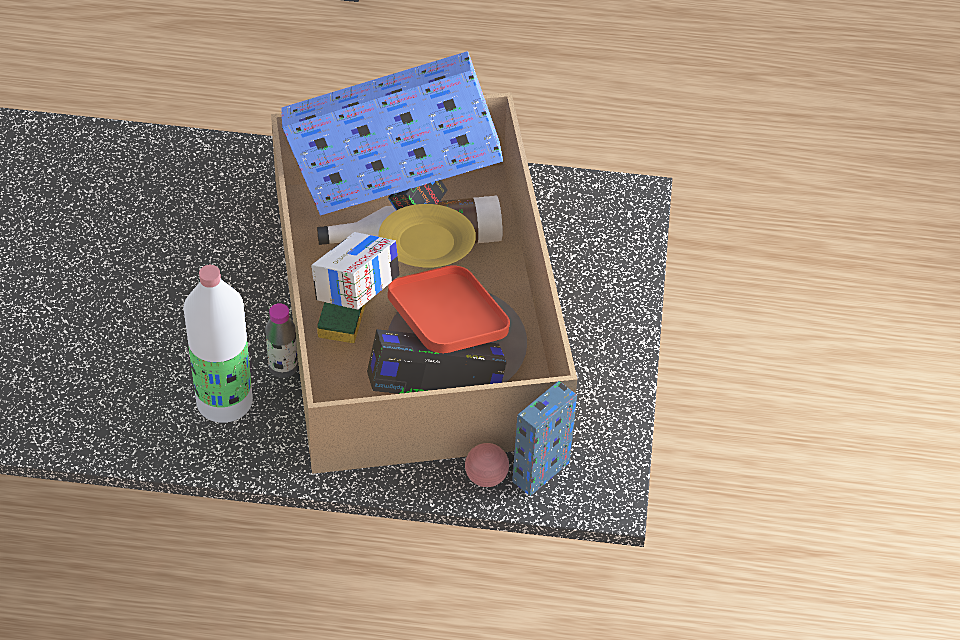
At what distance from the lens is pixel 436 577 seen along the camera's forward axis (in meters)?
3.770

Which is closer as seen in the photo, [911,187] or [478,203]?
[478,203]

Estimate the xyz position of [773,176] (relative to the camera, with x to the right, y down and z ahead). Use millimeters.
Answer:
(641, -313, 4425)

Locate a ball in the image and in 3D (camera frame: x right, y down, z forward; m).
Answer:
[487,465], at (0.011, 0.218, 3.037)

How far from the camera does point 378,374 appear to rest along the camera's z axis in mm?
3068

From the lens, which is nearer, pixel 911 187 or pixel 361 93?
pixel 361 93

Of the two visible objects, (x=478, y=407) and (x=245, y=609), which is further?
(x=245, y=609)

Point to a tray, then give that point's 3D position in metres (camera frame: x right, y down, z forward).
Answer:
[448,309], at (-0.049, -0.016, 3.156)

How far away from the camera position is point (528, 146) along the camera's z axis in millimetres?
4459

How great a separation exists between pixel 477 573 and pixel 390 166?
911 mm

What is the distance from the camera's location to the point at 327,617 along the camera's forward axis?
3.710m

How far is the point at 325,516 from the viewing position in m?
3.846

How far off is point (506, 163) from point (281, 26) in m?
1.377

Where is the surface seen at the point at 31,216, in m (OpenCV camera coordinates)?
(-0.751, -0.173, 3.396)

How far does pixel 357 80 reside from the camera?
4570 mm

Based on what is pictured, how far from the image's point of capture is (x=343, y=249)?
3134 millimetres

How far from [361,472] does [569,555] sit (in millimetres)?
821

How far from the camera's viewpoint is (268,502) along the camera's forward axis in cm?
308.3

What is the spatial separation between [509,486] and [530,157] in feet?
4.868
